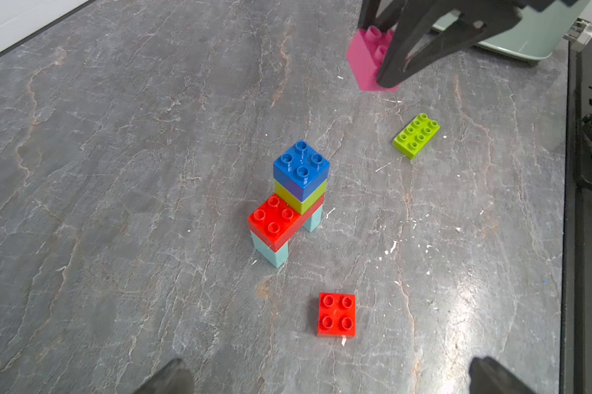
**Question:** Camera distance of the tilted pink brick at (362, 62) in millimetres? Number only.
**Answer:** 195

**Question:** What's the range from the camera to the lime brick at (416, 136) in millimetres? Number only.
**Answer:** 369

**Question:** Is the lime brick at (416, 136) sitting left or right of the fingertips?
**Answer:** right

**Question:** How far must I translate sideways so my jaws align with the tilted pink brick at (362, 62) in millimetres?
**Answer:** 22 to the right

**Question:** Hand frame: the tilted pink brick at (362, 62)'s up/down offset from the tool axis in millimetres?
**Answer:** 76 up

